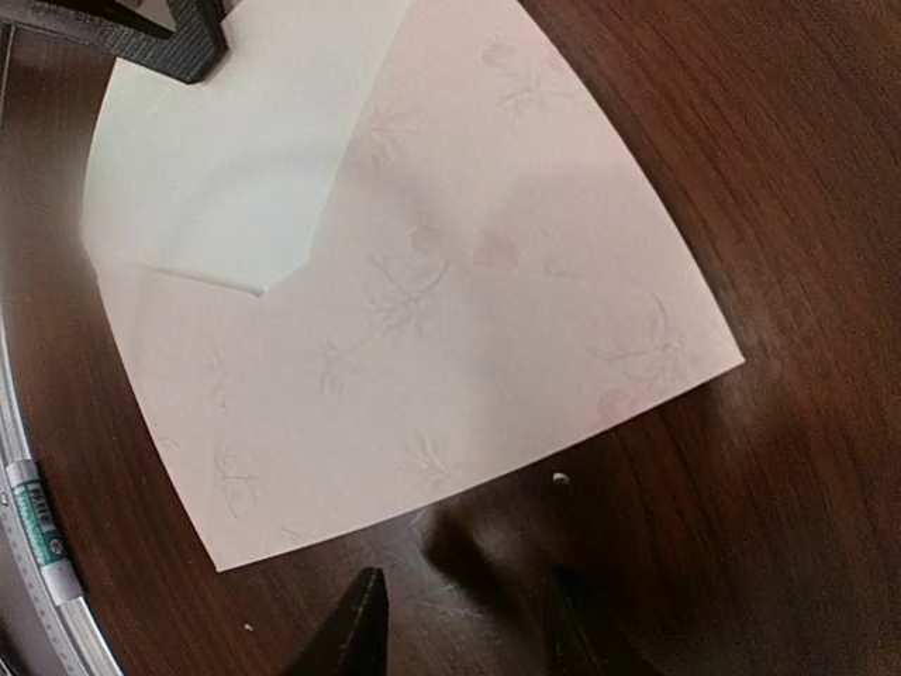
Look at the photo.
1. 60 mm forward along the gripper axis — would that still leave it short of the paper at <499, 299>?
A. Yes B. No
B
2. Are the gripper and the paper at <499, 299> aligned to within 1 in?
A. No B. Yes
A
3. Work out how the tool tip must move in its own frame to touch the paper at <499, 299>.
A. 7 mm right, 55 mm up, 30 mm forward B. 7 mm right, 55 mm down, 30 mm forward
A
